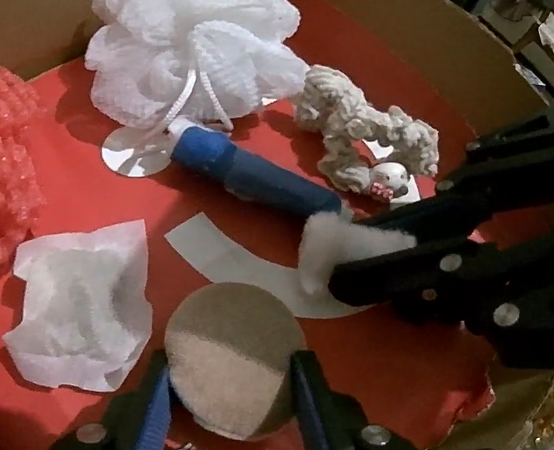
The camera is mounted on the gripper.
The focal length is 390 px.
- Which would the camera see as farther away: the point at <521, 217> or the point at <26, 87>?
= point at <521, 217>
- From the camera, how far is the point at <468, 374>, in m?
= 0.149
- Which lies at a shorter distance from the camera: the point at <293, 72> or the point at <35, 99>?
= point at <35, 99>
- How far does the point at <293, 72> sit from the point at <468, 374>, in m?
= 0.151
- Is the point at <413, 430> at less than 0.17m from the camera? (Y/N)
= Y
